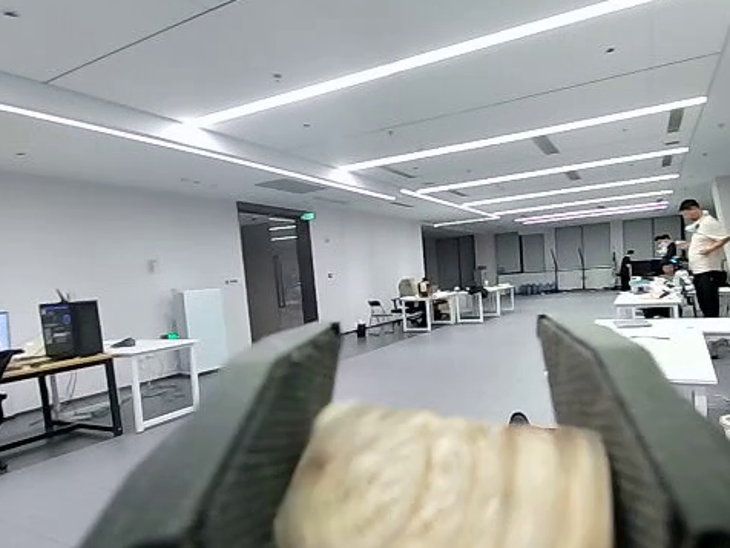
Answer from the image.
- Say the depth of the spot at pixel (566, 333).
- 7.5cm or so.
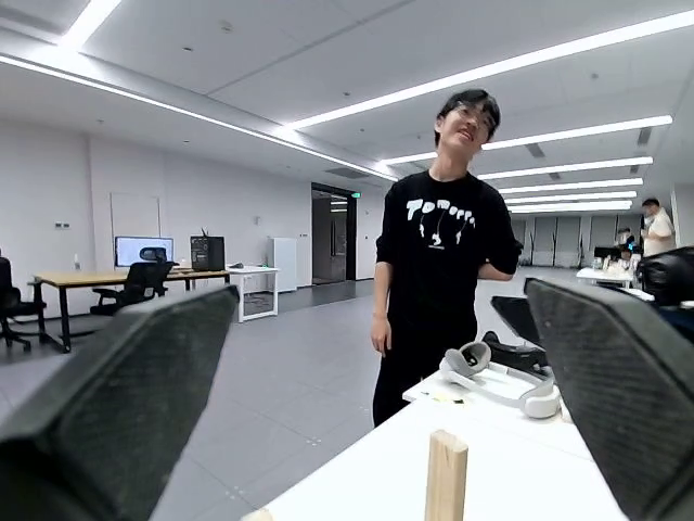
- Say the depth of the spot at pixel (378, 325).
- 119.7cm or so.
